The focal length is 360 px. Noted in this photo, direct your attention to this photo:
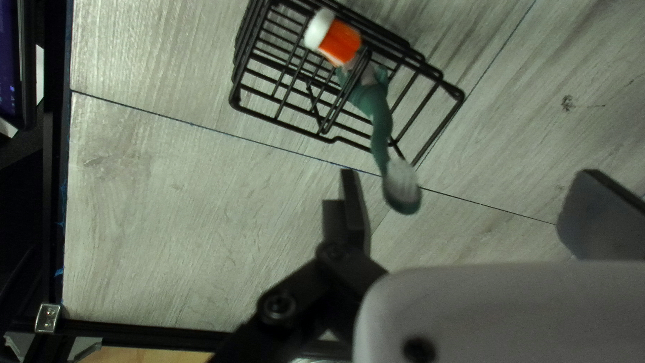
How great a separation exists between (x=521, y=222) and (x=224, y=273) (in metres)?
0.365

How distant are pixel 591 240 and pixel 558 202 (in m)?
0.351

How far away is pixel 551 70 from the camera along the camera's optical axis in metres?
0.320

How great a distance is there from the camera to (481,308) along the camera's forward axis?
0.074 m

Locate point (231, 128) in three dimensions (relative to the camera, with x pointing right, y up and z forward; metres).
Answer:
(-0.074, 0.044, 0.309)

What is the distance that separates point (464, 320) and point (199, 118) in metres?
0.272

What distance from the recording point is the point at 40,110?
0.918ft

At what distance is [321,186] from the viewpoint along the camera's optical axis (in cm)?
36.3

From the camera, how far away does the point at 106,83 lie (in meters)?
0.271

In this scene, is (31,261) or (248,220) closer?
(248,220)

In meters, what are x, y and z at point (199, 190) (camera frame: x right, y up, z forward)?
(-0.112, -0.011, 0.344)

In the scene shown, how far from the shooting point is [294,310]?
0.315 feet

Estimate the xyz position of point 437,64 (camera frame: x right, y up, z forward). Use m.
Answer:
(0.098, 0.095, 0.300)

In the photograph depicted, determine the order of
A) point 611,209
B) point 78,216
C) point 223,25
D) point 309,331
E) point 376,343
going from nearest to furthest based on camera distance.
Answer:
point 376,343
point 309,331
point 611,209
point 223,25
point 78,216

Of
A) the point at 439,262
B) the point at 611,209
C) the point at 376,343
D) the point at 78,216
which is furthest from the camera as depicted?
the point at 439,262

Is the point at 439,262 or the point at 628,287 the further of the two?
the point at 439,262

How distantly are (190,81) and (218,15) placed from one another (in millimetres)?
54

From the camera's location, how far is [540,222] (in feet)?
1.485

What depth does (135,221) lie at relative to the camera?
355mm

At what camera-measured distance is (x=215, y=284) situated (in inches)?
17.05

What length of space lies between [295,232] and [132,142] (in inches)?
7.20

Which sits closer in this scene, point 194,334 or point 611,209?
point 611,209

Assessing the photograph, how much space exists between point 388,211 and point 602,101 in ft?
0.758
